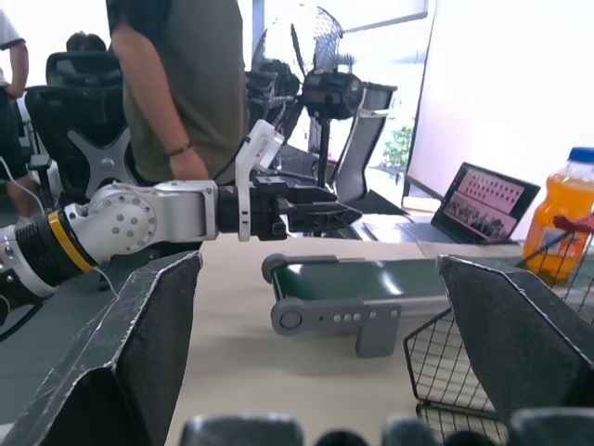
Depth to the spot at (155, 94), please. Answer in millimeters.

890 mm.

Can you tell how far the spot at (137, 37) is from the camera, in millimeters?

853 mm.

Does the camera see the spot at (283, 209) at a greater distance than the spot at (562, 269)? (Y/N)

N.

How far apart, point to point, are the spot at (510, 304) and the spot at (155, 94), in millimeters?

958 mm.

